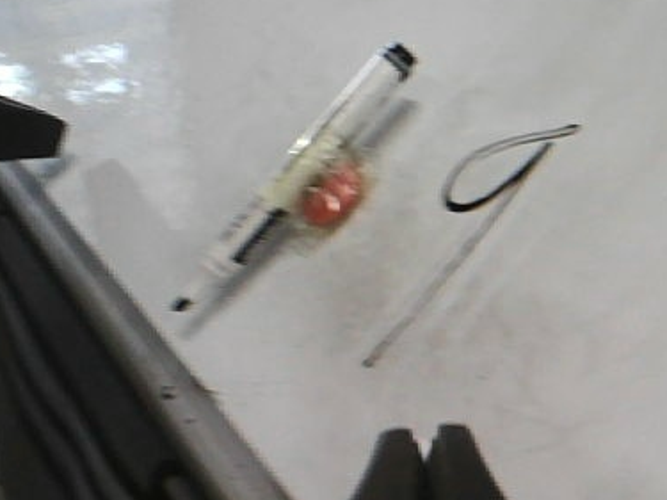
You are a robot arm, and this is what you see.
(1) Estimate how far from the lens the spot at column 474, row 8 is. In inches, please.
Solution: 14.8 in
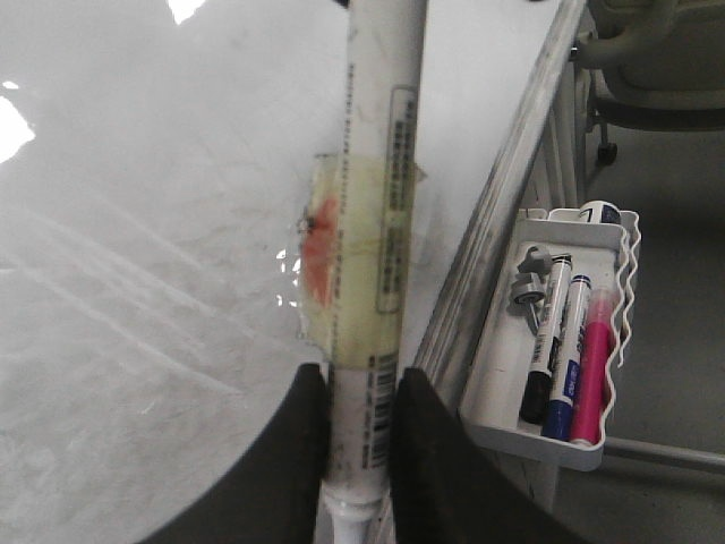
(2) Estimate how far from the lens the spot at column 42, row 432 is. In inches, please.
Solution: 5.7 in
